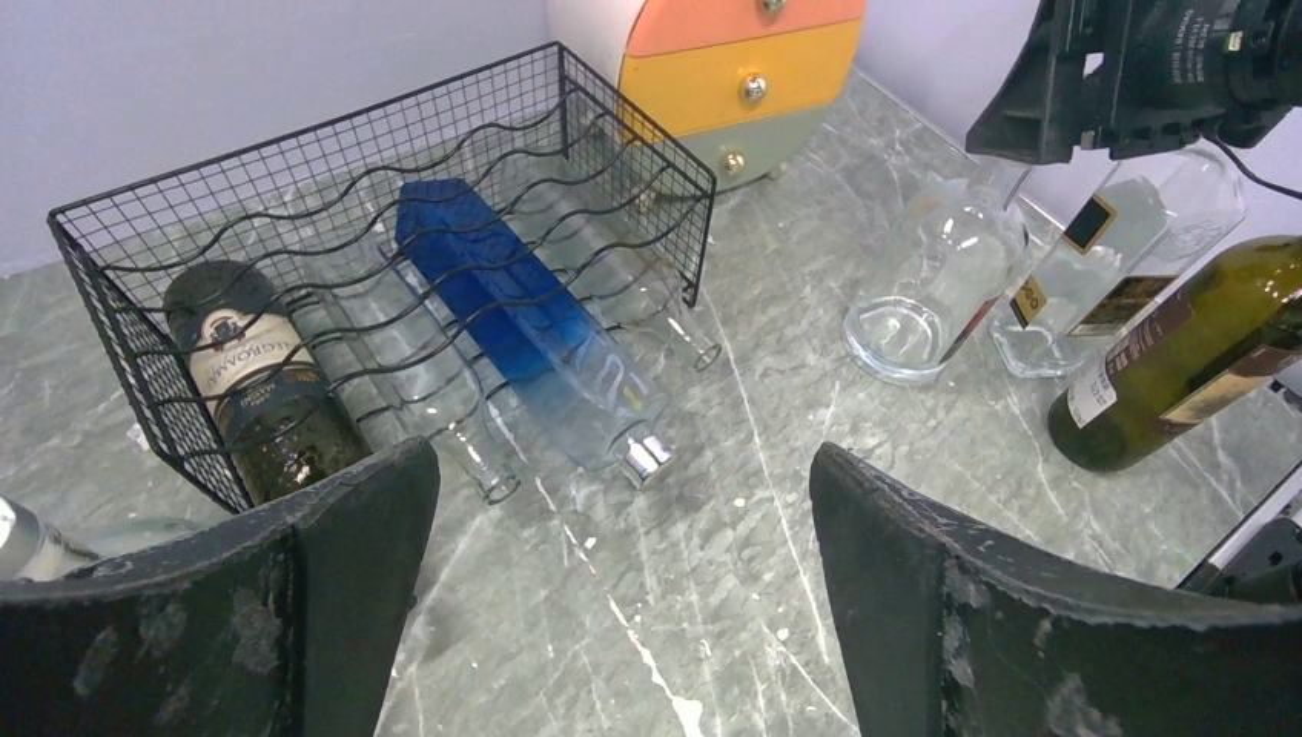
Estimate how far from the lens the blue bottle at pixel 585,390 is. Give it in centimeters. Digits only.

43.9

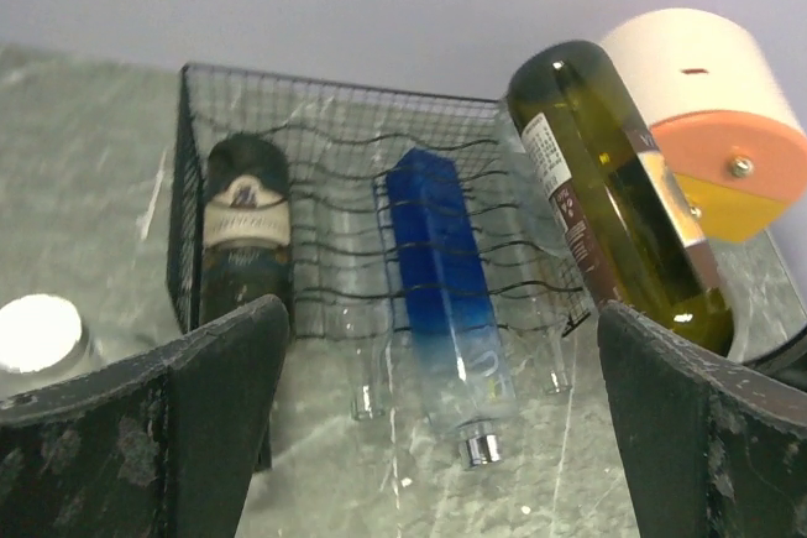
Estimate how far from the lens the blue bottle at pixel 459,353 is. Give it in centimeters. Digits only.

44.9

